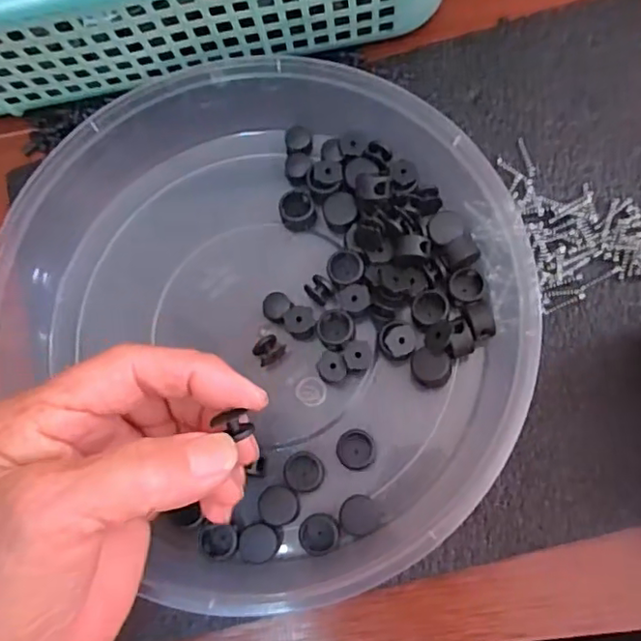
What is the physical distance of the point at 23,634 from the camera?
16.3 cm

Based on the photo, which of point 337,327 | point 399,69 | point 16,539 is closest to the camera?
point 16,539

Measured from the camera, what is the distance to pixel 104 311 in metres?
0.302

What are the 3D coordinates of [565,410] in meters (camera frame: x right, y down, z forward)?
(0.108, 0.041, 0.260)

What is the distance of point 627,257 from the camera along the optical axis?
27.2 cm

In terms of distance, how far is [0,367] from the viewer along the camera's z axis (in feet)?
0.876

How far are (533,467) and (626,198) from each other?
5.20 inches

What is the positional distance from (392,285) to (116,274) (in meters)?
0.139

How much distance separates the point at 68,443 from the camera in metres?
0.184

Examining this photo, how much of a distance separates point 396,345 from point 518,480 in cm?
8.0

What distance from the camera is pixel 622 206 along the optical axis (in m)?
0.280

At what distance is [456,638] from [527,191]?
0.206m

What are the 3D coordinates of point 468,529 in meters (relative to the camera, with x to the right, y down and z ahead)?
(0.064, 0.092, 0.252)

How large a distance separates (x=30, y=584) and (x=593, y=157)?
11.37 inches

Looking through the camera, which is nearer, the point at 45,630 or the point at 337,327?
the point at 45,630

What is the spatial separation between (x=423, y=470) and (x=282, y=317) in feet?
0.311

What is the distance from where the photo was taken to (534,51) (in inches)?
12.17

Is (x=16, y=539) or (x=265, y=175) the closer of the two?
(x=16, y=539)

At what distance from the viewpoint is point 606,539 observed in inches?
10.23

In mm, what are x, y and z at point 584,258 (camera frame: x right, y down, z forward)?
(120, -27, 274)

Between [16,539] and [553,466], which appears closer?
[16,539]

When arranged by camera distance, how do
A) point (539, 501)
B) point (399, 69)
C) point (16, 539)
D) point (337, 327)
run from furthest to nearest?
point (399, 69), point (337, 327), point (539, 501), point (16, 539)

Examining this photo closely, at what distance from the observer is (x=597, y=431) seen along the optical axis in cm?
25.8
